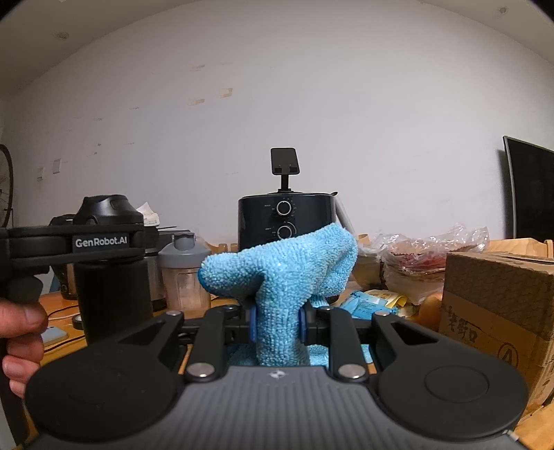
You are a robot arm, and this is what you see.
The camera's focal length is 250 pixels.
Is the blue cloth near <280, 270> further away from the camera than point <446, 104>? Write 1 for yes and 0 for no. 0
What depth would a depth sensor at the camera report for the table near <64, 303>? About 55.6 cm from the camera.
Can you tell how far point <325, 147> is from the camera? The depth is 100.3 cm.
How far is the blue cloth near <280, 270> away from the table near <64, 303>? Looks like 80.1 cm.
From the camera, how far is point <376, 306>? Estimated at 46.9 cm.
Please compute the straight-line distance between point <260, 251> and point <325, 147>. I'd say 98.0 cm.
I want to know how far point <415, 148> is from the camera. It's about 96.4 cm away.
